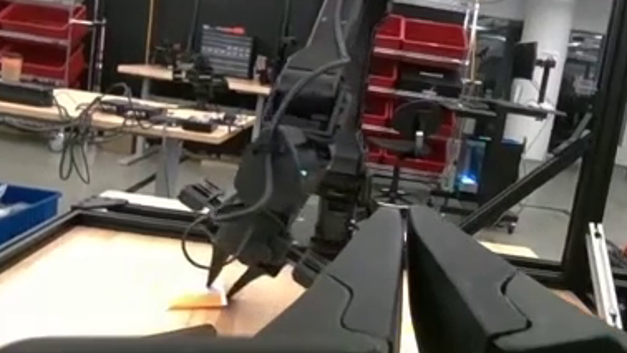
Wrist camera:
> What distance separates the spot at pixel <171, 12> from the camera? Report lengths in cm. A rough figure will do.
It's about 444cm away.
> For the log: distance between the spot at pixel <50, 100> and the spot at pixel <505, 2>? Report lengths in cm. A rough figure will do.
Somewhere around 394cm.
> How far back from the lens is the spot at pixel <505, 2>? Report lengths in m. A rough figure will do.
4.64m or so.
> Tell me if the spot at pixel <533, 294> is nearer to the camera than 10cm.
Yes
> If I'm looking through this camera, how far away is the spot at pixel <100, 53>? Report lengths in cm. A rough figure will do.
About 430cm.
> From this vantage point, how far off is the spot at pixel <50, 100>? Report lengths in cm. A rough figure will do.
211cm or so.
